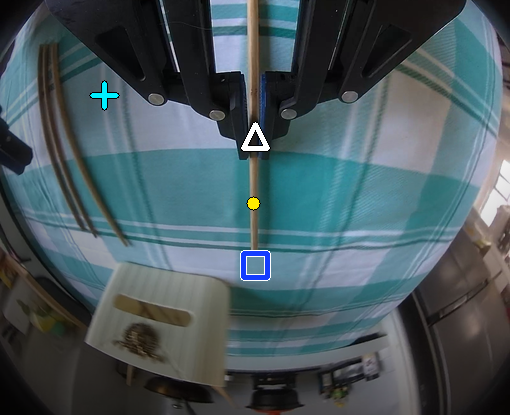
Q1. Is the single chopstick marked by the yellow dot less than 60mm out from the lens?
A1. no

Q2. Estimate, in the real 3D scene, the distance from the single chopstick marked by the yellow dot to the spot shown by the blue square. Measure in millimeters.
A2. 84mm

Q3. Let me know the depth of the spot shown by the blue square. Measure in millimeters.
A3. 200mm

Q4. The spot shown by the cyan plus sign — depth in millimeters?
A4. 95mm

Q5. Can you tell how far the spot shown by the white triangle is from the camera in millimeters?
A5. 109mm

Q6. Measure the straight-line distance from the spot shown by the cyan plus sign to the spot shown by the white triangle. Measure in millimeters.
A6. 119mm

